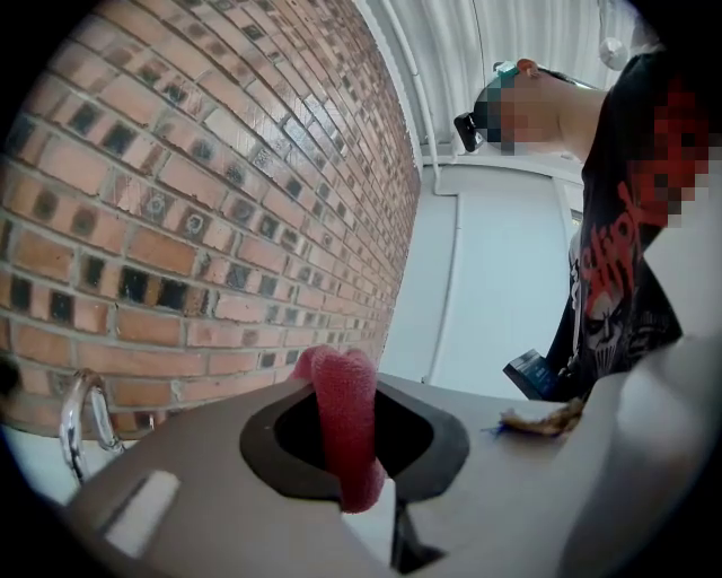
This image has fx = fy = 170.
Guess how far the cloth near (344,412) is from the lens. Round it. The camera is separated from the cloth near (344,412) by 8cm.
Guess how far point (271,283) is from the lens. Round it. The camera is separated from point (271,283) by 37cm.
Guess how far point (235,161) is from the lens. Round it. The camera is separated from point (235,161) by 23cm.
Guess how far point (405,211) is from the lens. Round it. The camera is separated from point (405,211) by 115cm.
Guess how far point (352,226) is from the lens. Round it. The camera is separated from point (352,226) by 61cm.
